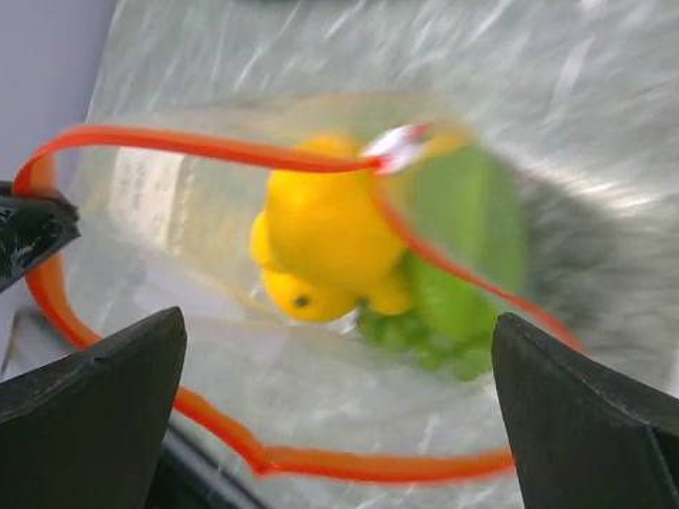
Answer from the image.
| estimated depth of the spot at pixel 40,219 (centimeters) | 15.3 |
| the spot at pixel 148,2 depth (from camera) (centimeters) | 57.6 |
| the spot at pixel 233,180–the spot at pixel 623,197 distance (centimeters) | 31.0 |
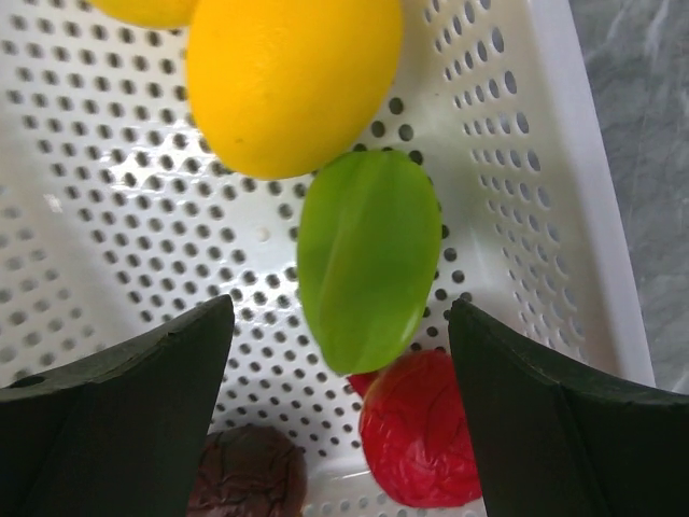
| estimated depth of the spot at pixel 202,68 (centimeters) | 12.9 |
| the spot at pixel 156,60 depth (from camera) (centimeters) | 18.2 |
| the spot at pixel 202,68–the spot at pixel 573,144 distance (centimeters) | 10.8 |
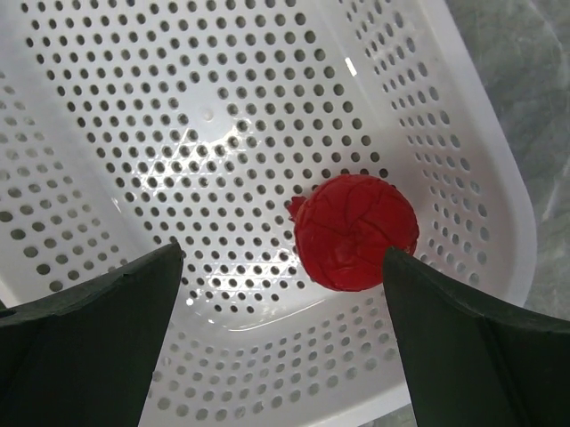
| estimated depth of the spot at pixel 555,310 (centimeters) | 23.5 |
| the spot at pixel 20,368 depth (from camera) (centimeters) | 6.3 |
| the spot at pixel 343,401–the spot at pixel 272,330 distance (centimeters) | 8.4 |
